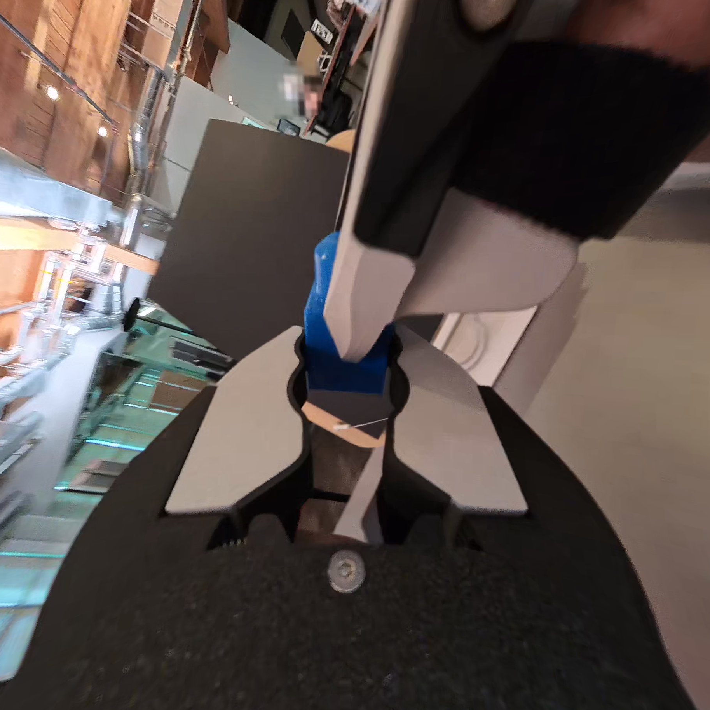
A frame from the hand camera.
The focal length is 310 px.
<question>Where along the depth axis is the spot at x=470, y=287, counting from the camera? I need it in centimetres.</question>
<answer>I'd estimate 8.0 centimetres.</answer>
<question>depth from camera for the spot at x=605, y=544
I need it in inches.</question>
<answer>2.2 inches, roughly.</answer>
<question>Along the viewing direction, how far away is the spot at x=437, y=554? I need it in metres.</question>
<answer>Somewhere near 0.051 metres.</answer>
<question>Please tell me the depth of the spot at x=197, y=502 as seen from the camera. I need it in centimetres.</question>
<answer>I'd say 6.2 centimetres.</answer>
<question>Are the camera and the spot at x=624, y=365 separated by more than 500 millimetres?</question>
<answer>no</answer>
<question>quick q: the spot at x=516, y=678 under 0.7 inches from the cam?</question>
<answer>no</answer>
